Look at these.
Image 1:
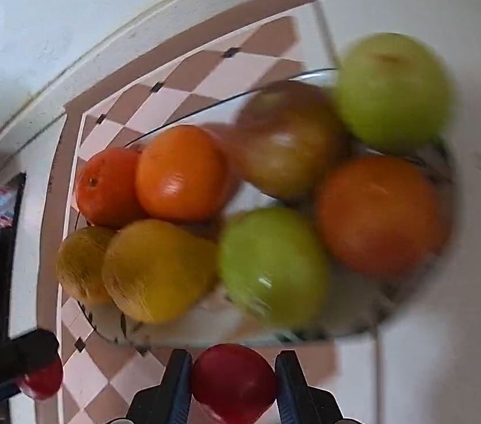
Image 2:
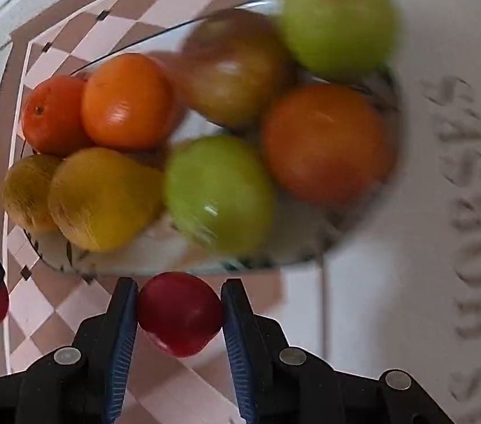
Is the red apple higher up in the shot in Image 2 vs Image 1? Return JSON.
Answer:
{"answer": "yes"}
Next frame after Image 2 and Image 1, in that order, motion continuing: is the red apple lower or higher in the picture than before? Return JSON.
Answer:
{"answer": "lower"}
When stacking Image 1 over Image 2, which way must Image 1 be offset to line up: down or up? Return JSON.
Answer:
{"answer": "up"}
